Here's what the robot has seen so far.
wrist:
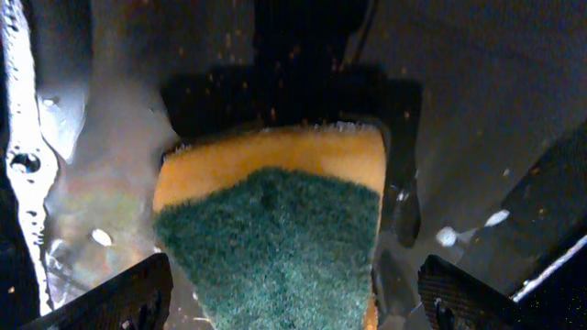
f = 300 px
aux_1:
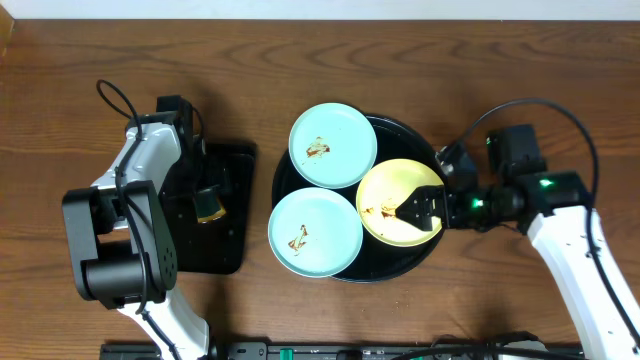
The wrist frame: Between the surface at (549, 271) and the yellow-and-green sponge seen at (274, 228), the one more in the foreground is the yellow-and-green sponge seen at (274, 228).
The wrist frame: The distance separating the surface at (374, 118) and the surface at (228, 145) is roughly 4cm.
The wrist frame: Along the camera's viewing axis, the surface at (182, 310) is 12cm out.
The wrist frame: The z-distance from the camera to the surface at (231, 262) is 8cm.
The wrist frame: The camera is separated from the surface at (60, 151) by 8cm.
